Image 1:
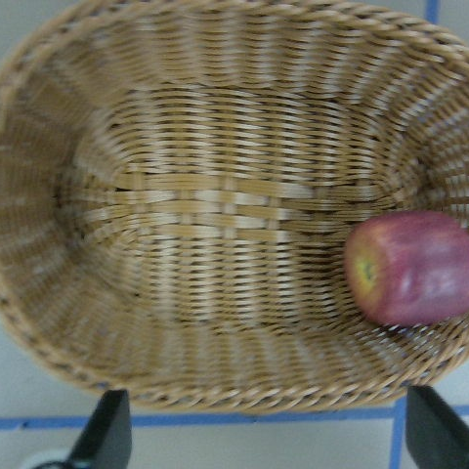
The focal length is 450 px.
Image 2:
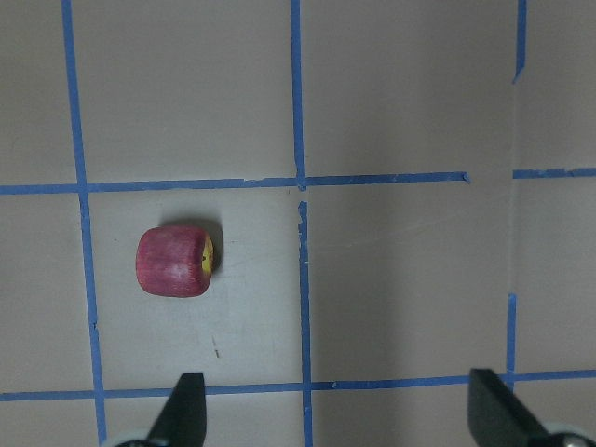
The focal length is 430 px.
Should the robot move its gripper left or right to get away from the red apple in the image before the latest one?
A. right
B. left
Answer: B. left
